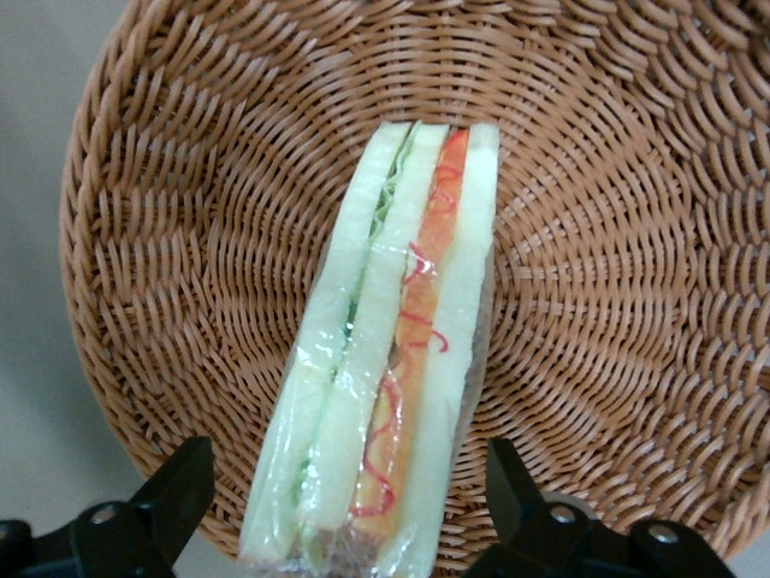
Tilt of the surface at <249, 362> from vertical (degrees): 86
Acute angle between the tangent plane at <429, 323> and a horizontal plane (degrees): 39
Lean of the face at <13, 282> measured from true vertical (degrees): 90
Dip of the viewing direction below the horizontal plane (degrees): 74
